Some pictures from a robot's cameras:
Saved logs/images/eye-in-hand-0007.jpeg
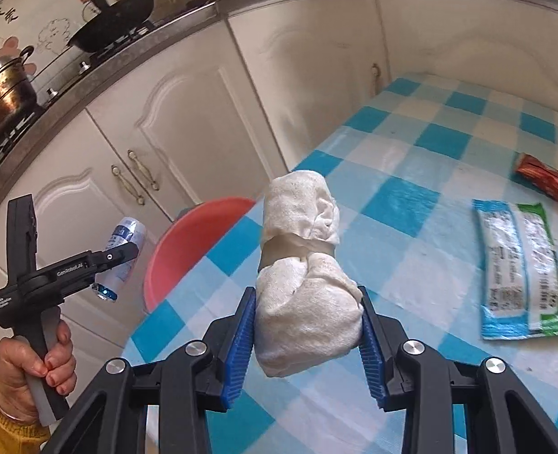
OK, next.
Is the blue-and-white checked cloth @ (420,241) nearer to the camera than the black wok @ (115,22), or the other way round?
The blue-and-white checked cloth
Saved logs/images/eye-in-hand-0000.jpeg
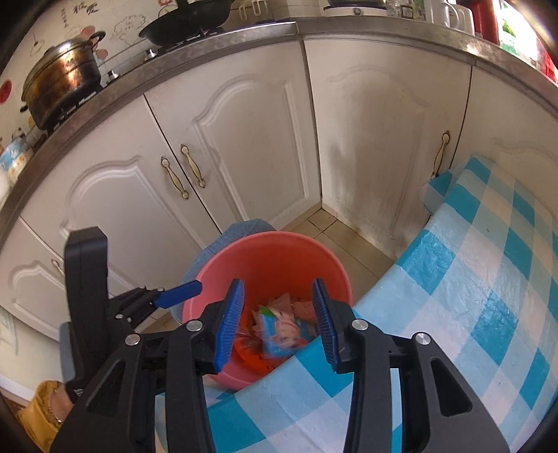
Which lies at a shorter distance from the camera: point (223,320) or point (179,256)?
Point (223,320)
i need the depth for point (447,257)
16.0 cm
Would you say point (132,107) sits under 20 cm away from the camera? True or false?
False
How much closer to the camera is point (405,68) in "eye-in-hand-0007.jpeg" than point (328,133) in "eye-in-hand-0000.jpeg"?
19.6 cm
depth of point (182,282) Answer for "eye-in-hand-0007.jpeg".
25.4 cm
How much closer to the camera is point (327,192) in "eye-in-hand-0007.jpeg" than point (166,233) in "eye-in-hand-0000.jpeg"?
38.5 cm
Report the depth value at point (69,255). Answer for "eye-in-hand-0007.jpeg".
54.0 cm
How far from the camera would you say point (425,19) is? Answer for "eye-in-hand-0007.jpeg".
30.3 cm
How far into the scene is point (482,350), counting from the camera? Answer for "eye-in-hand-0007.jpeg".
13.3 cm
